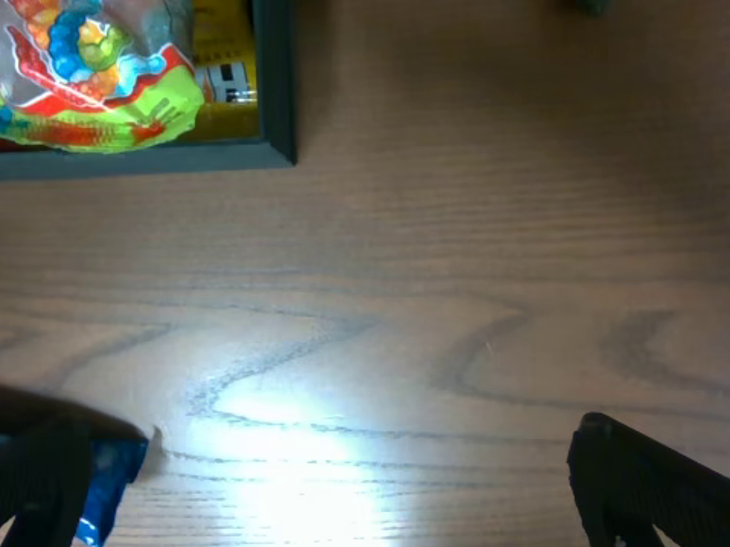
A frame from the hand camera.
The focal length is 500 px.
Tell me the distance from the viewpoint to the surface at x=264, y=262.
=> 26.8 centimeters.
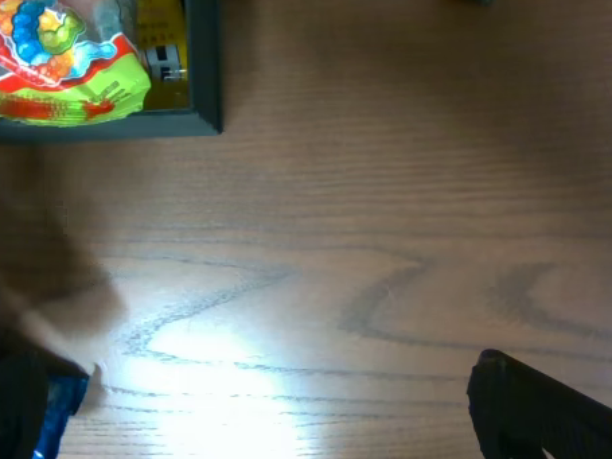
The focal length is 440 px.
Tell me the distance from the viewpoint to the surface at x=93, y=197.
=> 26.0 centimeters.
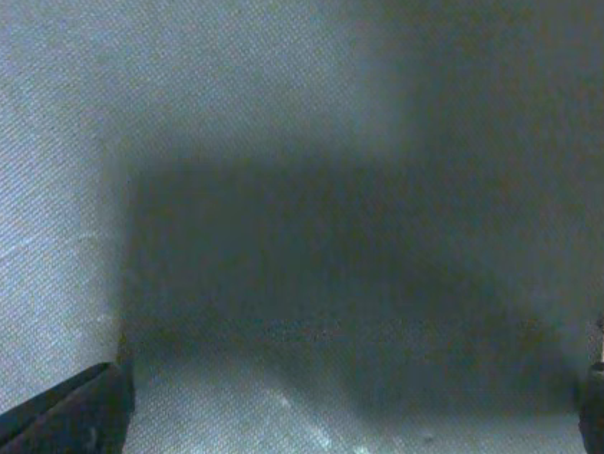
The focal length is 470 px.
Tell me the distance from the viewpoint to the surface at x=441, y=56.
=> 17.9 centimeters.
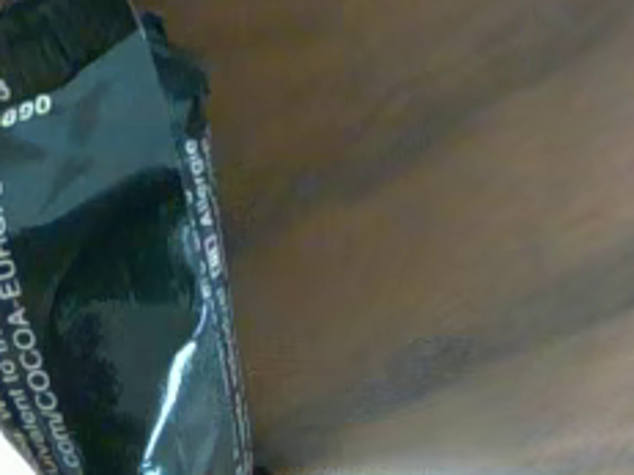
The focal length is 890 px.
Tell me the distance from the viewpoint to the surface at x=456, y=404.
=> 10.0 centimeters.
